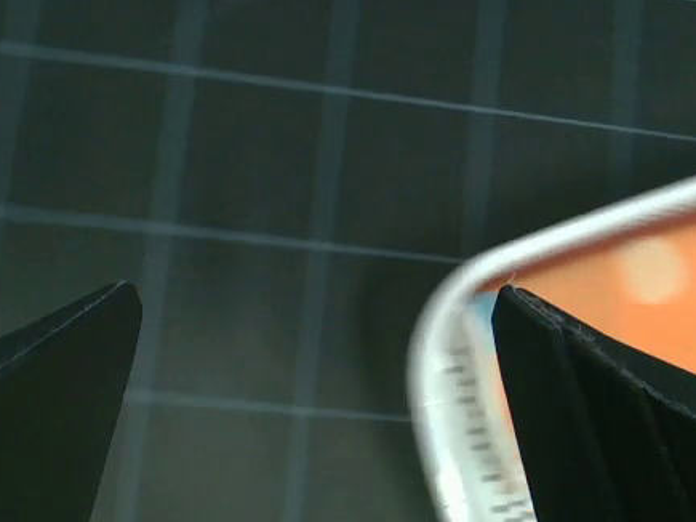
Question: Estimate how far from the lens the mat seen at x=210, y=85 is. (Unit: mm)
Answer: 406 mm

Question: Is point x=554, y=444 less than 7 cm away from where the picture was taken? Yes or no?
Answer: no

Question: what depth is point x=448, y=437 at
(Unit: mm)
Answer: 363 mm

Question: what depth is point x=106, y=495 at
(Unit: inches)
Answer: 15.3 in

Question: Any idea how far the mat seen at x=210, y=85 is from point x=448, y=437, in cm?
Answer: 26.5 cm

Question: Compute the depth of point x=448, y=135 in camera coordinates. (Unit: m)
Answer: 0.431 m

